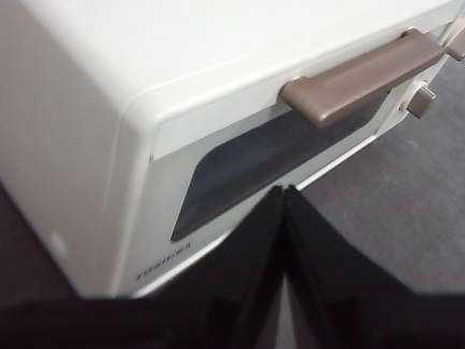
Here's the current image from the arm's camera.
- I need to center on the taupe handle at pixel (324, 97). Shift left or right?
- Right
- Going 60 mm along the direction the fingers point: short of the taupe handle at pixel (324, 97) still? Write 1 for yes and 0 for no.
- 1
